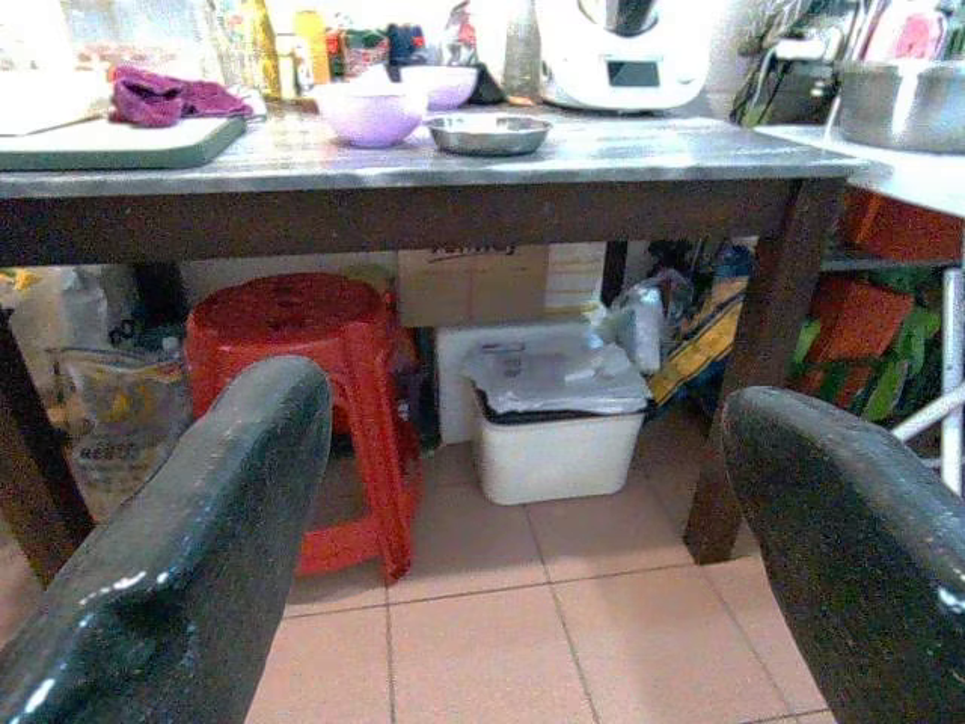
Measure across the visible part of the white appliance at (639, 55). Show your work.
Actual size ≈ 28.7 cm
Opposite edges: (542, 55), (707, 55)
Apparent size = 707 − 542 = 165 px
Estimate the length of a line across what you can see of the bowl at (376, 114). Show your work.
Actual size ≈ 11.9 cm
Opposite edges: (324, 116), (425, 113)
Apparent size = √((425 − 324)² + (116 − 113)²) = 101 px
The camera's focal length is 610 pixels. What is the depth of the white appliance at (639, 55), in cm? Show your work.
Depth = focal length × actual size / apparent size = 610 × 28.7 / 165 = 106.1 cm
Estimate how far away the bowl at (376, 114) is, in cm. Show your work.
Depth = focal length × actual size / apparent size = 610 × 11.9 / 101 = 71.9 cm
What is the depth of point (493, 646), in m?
0.96
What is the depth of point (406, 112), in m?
0.72
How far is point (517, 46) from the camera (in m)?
1.20
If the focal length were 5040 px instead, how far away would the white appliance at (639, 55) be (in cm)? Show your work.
Depth = focal length × actual size / apparent size = 5040 × 28.7 / 165 = 876.7 cm
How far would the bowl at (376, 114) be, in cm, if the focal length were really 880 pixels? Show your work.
Depth = focal length × actual size / apparent size = 880 × 11.9 / 101 = 103.7 cm
